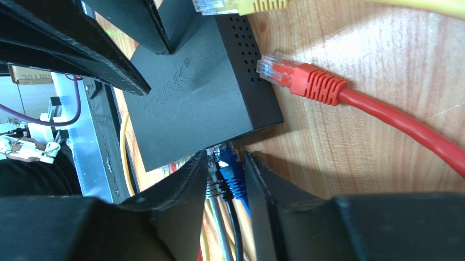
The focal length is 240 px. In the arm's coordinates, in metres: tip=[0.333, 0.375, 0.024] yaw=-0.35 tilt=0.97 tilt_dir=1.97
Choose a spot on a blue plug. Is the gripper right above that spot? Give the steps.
Blue plug: pixel (229, 177)
Spot straight below the gripper: (228, 156)
Error right in the picture ≈ 0.004 m
Error up in the picture ≈ -0.011 m
Picture right, in the arm's axes = (cos(yaw), sin(yaw)) = (cos(-0.35), sin(-0.35)) = (0.939, -0.343)
Picture up, in the arm's axes = (-sin(yaw), cos(yaw)) = (0.343, 0.939)
Move = error right × picture right + error up × picture up = 0.004 × (0.939, -0.343) + (-0.011) × (0.343, 0.939) = (0.000, -0.012) m
Target = tip + move = (0.333, 0.375) + (0.000, -0.012) = (0.333, 0.363) m
Length of the move = √(0.000² + (-0.012)²) = 0.012 m
Lined up (within 0.02 m)? 0.012 < 0.02, so yes
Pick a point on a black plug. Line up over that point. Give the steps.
Black plug: pixel (218, 187)
Spot straight below the gripper: (228, 156)
Error right in the picture ≈ -0.008 m
Error up in the picture ≈ -0.023 m
Picture right, in the arm's axes = (cos(yaw), sin(yaw)) = (cos(-0.35), sin(-0.35)) = (0.939, -0.343)
Picture up, in the arm's axes = (-sin(yaw), cos(yaw)) = (0.343, 0.939)
Move = error right × picture right + error up × picture up = -0.008 × (0.939, -0.343) + (-0.023) × (0.343, 0.939) = (-0.015, -0.019) m
Target = tip + move = (0.333, 0.375) + (-0.015, -0.019) = (0.318, 0.356) m
Length of the move = √((-0.015)² + (-0.019)²) = 0.024 m
Lined up before moving (within 0.02 m)? 0.024 ≥ 0.02, so no
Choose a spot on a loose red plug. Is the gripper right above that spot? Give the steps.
Loose red plug: pixel (306, 82)
Spot straight below the gripper: (228, 156)
Error right in the picture ≈ 0.050 m
Error up in the picture ≈ 0.048 m
Picture right, in the arm's axes = (cos(yaw), sin(yaw)) = (cos(-0.35), sin(-0.35)) = (0.939, -0.343)
Picture up, in the arm's axes = (-sin(yaw), cos(yaw)) = (0.343, 0.939)
Move = error right × picture right + error up × picture up = 0.050 × (0.939, -0.343) + 0.048 × (0.343, 0.939) = (0.063, 0.028) m
Target = tip + move = (0.333, 0.375) + (0.063, 0.028) = (0.396, 0.403) m
Length of the move = √(0.063² + 0.028²) = 0.069 m
Lined up (within 0.02 m)? 0.069 ≥ 0.02, so no
